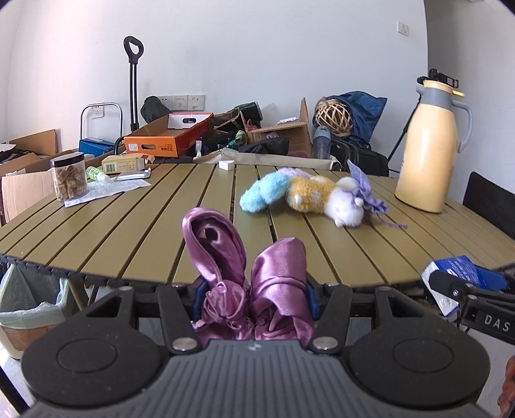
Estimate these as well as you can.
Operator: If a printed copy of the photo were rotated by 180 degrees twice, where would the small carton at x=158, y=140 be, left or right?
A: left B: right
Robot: A: left
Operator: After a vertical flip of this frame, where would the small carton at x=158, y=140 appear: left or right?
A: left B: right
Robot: A: left
